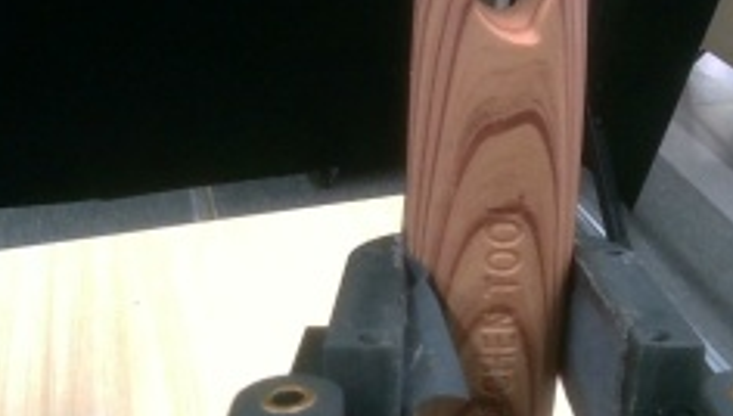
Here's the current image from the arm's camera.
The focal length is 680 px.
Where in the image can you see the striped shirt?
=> I don't see a striped shirt.
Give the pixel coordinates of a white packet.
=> I don't see a white packet.
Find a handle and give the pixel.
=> x=498, y=166
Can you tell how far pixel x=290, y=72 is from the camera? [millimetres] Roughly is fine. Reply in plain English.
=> Seen from the camera, pixel x=290, y=72 lies at a depth of 1484 millimeters.
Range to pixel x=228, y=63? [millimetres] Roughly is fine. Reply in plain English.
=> By my estimate, pixel x=228, y=63 is 1432 millimeters from the camera.
